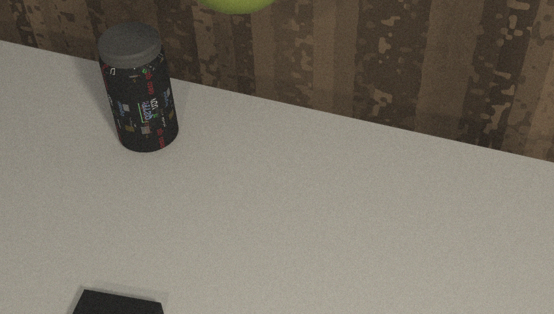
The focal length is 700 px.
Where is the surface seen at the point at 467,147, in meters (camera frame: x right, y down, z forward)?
(0.194, -0.010, 0.716)

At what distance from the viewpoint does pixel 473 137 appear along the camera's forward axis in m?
1.133

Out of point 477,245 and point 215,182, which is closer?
point 477,245

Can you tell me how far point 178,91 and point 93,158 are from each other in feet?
0.424

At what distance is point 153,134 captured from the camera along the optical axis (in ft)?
2.310

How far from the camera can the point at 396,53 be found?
1076 mm

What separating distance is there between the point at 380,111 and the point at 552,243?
1.858 feet

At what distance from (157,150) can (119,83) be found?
92mm

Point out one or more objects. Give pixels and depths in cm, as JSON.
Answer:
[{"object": "jar", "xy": [138, 86], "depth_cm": 65.9}]

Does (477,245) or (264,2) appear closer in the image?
(264,2)

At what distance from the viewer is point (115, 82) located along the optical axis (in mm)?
657

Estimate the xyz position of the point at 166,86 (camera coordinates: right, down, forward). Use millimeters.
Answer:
(-107, -69, 685)

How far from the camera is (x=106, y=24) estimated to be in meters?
1.260

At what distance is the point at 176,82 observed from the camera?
806mm

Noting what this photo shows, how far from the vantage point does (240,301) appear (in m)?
0.594

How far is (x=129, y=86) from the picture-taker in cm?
65.7

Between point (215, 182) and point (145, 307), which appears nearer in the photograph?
point (145, 307)

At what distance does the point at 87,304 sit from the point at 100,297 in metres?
0.012
